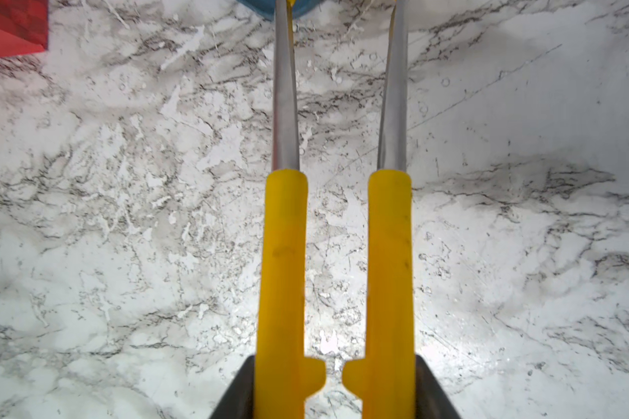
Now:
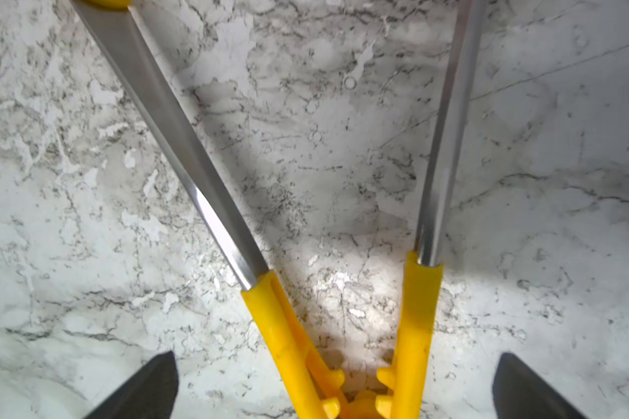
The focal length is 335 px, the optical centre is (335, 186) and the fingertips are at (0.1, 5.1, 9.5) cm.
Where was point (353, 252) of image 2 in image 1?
[316, 254]
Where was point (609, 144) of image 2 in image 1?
[452, 163]
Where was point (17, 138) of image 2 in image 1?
[99, 216]
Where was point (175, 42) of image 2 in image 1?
[197, 143]
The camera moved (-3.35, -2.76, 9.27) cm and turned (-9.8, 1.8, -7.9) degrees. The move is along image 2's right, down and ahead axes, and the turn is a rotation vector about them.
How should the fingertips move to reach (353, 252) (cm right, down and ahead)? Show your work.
Same point in image 1: (316, 254)
Lens distortion: small
With the camera's turn undone = (316, 254) rotated by (9.8, -1.8, 7.9) degrees = (301, 192)
Parallax in y = 192 - 252 = -60 px
Pixels from centre = 192 - 186 = 6 px
Depth = (focal length * move down - pixels from centre * move ahead) / parallax = (335 * (-2.76) - 6 * 9.27) / (-60) = (-924.6 - 55.62) / (-60) = -980.22 / (-60) = 16.3 cm
Right of the camera ≈ 0.9 cm
Down from the camera ≈ 3.0 cm
From the fingertips = (right, down, depth) - fingertips = (0.9, 3.0, 16.3) - (0.1, 5.1, 9.5) = (0.8, -2.1, 6.8) cm
Would closing now pinch that exact spot? no
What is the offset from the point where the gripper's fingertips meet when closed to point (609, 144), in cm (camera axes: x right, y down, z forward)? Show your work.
Same point in image 1: (452, 163)
Lens distortion: small
With the camera's turn undone = (452, 163) rotated by (9.8, -1.8, 7.9) degrees = (449, 121)
Parallax in x = 449 - 609 = -160 px
Pixels from centre = 449 - 335 = 114 px
Depth = (focal length * move right - pixels from centre * move ahead) / parallax = (335 * (-3.35) - 114 * 9.27) / (-160) = (-1122.25 - 1056.78) / (-160) = -2179.03 / (-160) = 13.6 cm
Right of the camera = (x - centre x) * depth / focal length = (609 - 335) * 13.6 / 335 = 11.1 cm
Down from the camera = (y - centre y) * depth / focal length = (144 - 186) * 13.6 / 335 = -1.7 cm
From the fingertips = (right, down, depth) - fingertips = (11.1, -1.7, 13.6) - (0.1, 5.1, 9.5) = (11.0, -6.8, 4.1) cm
Would closing now pinch that exact spot? no
